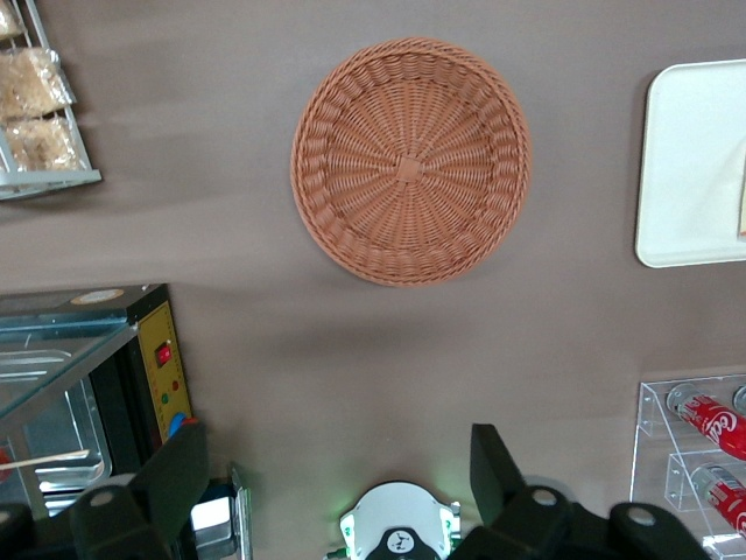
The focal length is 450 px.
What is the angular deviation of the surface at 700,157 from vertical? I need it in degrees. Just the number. 90
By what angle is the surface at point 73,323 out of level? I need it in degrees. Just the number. 35
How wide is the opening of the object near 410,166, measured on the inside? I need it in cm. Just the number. 27.3
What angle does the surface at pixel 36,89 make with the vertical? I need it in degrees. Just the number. 73
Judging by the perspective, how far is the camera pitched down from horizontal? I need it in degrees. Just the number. 74
